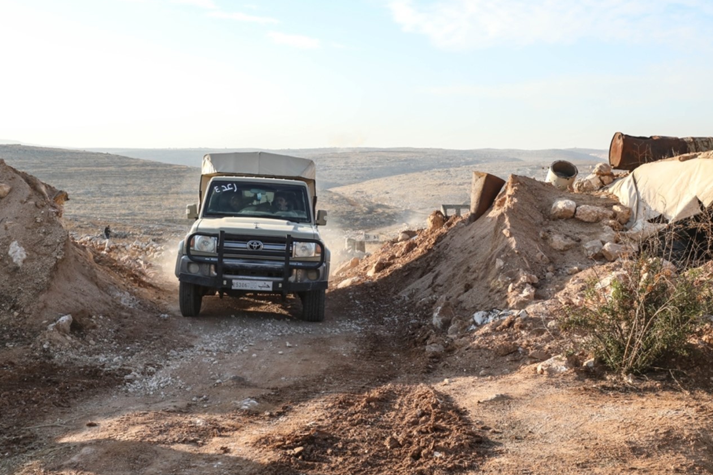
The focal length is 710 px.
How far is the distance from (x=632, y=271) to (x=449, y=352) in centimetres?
231

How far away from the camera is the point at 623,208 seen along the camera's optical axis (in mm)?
11076

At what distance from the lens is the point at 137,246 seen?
59.2ft

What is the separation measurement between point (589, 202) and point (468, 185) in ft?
118

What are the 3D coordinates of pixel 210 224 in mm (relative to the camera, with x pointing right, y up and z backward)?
(-2011, 174, -9652)

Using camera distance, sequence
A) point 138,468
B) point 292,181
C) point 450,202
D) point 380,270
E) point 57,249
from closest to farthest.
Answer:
point 138,468 → point 57,249 → point 292,181 → point 380,270 → point 450,202

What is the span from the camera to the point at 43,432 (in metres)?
5.19

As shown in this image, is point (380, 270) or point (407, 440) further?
point (380, 270)

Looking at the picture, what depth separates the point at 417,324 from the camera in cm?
972

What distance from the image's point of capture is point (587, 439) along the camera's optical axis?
5144 mm

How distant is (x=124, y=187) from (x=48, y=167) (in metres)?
9.39

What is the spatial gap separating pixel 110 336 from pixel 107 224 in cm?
1623

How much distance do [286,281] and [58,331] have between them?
2.87 metres

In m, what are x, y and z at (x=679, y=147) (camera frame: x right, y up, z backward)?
(5.97, 1.67, -13.56)

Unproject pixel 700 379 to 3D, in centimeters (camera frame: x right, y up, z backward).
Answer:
(302, -124, -654)

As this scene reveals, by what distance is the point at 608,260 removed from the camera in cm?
968

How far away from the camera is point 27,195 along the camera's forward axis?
31.0 feet

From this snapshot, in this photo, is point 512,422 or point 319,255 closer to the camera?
point 512,422

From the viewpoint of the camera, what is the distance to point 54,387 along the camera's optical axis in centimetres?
639

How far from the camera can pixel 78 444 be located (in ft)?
16.0

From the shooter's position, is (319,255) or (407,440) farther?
(319,255)

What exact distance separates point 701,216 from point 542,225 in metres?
2.09

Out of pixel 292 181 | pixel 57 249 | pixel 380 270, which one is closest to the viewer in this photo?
pixel 57 249
